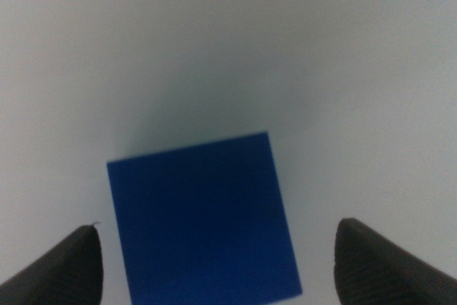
Question: What's the planar correction from the current tool axis to the blue cube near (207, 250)?
Answer: Left: 0.2 inches / down: 0.5 inches

Question: How far away along the pointing direction is the blue cube from the gripper fingertips?
Answer: Roughly 0.7 inches

